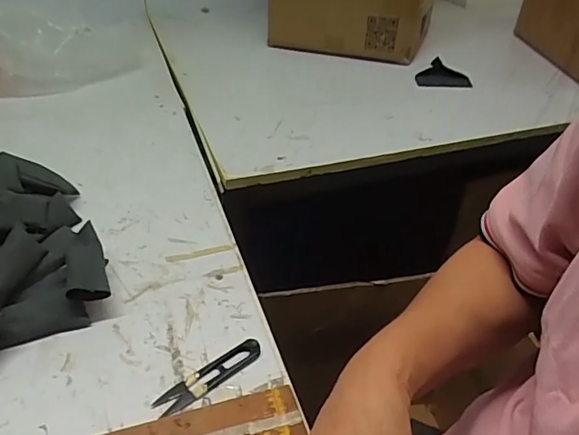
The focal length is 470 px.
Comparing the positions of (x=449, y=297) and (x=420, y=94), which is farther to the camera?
(x=420, y=94)

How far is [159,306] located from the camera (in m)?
0.480

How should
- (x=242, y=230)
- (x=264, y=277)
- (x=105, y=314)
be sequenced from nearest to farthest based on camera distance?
1. (x=105, y=314)
2. (x=242, y=230)
3. (x=264, y=277)

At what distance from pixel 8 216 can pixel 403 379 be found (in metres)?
0.451

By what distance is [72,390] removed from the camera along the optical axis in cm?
40.1

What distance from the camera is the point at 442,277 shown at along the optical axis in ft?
1.121

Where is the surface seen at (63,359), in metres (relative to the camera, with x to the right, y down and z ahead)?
(-0.204, 0.128, 0.426)

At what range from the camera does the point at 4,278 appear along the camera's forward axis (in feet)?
1.477

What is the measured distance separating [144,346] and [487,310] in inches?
11.82

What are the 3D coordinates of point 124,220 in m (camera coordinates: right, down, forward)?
(-0.206, 0.004, 0.591)

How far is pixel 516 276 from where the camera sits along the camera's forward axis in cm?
33.5

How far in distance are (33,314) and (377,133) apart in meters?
0.738

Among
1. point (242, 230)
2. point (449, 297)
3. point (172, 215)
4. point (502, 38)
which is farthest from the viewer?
point (502, 38)

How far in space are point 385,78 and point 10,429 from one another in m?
0.875

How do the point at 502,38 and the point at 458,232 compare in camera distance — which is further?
the point at 502,38

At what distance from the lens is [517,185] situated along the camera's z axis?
35.7 cm

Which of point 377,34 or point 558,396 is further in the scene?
point 377,34

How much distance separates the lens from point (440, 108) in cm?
105.9

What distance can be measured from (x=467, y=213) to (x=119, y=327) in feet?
2.371

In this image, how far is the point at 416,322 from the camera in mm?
291

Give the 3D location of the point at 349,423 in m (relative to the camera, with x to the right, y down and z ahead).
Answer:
(0.028, 0.095, 0.218)

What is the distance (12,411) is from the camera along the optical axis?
384mm

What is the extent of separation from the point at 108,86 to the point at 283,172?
1.410ft
